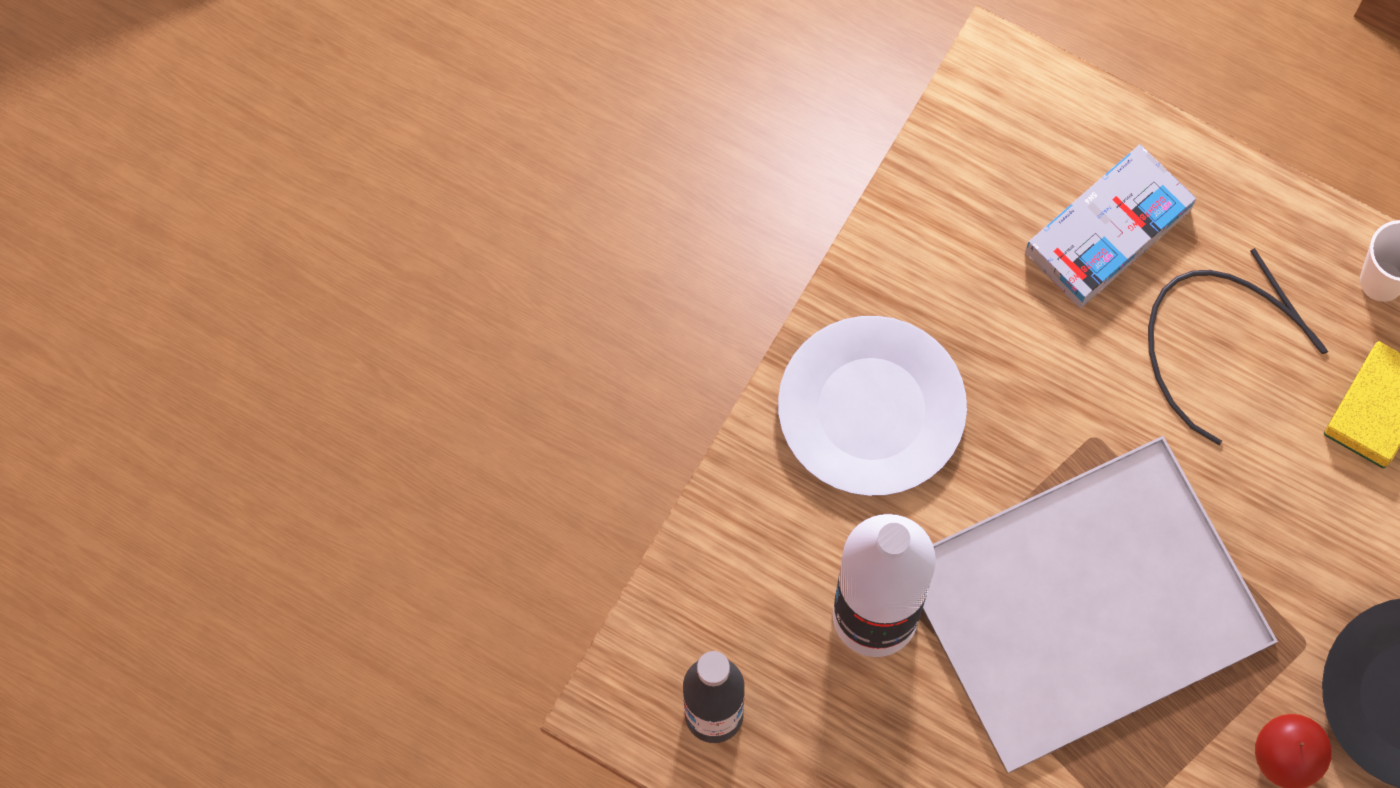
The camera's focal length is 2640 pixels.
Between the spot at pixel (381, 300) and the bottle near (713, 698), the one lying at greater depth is the spot at pixel (381, 300).
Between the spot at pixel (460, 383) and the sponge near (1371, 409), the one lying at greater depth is the spot at pixel (460, 383).
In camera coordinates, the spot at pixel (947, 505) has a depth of 9.0 feet.
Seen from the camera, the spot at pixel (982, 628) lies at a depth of 8.9 feet.
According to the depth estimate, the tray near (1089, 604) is 8.9 feet from the camera.
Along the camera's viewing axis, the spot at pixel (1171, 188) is 9.2 feet out.
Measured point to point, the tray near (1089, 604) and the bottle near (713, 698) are 1.4 feet apart.
